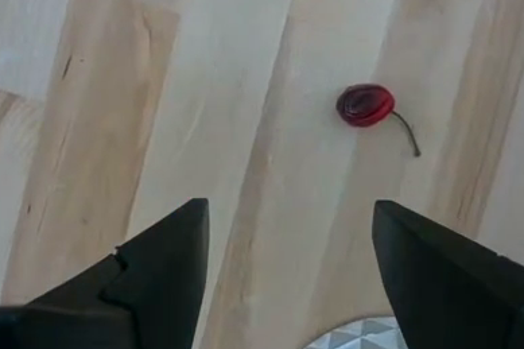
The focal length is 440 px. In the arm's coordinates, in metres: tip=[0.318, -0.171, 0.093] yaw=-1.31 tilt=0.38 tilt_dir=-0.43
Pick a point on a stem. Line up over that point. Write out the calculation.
Stem: at (410, 132)
Going straight down, the gripper lands at: (228, 174)
Offset right in the picture ≈ 0.085 m
Offset up in the picture ≈ 0.018 m
Picture right, in the arm's axes = (cos(yaw), sin(yaw)) = (cos(-1.31), sin(-1.31)) = (0.258, -0.966)
Picture up, in the arm's axes = (-sin(yaw), cos(yaw)) = (0.966, 0.258)
Move = offset right × picture right + offset up × picture up = 0.085 × (0.258, -0.966) + 0.018 × (0.966, 0.258) = (0.039, -0.077) m
Target = tip + move = (0.318, -0.171) + (0.039, -0.077) = (0.357, -0.248) m
Length of the move = √(0.039² + (-0.077)²) = 0.086 m
Lined up to begin with (within 0.02 m)? 0.086 ≥ 0.02, so no
